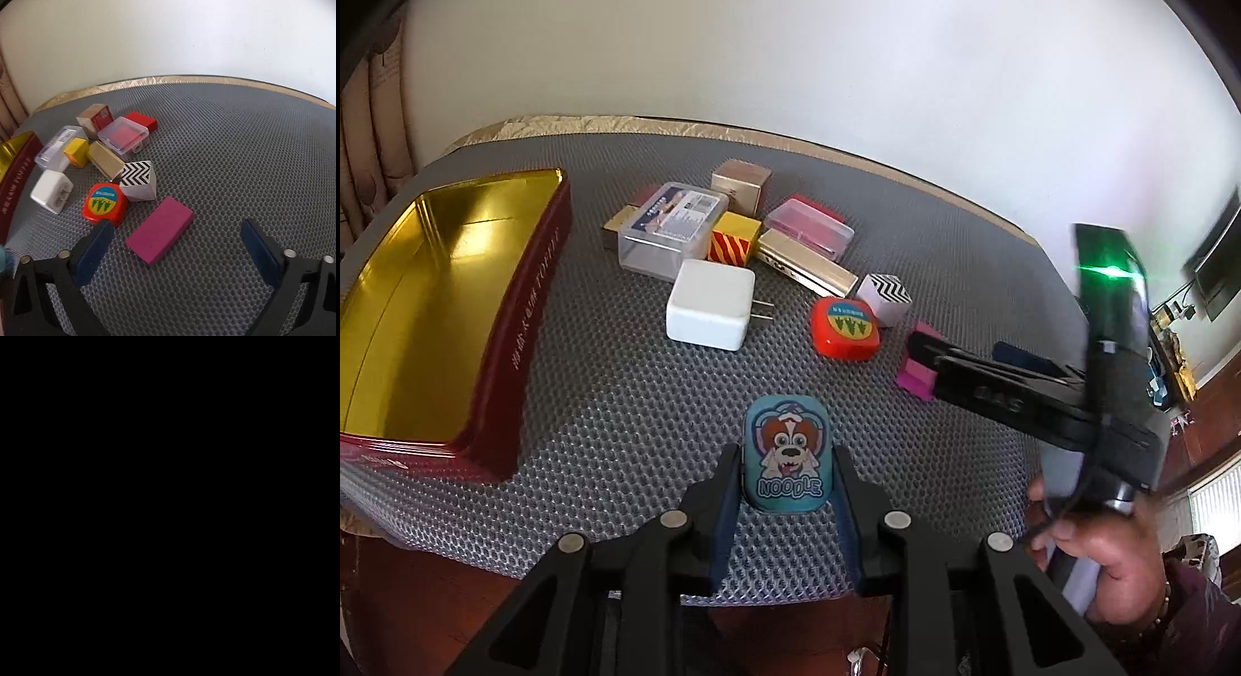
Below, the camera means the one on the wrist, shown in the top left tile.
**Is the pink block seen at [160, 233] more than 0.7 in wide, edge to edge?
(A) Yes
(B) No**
A

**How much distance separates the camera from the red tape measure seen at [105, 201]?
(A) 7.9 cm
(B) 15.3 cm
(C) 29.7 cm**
B

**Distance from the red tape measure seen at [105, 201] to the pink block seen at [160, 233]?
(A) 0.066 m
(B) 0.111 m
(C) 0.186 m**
A

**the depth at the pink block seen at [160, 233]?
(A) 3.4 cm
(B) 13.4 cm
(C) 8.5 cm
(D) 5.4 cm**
B

